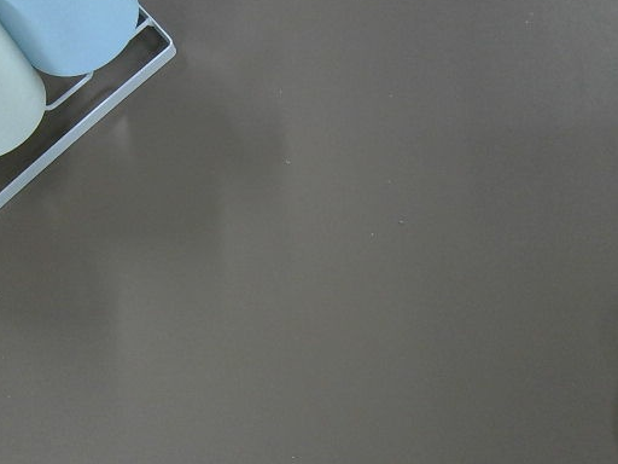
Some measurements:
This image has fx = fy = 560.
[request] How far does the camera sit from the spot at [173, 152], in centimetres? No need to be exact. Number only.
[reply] 39
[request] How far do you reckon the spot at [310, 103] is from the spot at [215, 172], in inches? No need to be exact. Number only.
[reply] 3
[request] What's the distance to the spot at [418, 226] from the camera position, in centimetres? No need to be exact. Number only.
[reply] 39
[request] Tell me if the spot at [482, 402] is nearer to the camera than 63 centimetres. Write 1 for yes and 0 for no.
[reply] 1
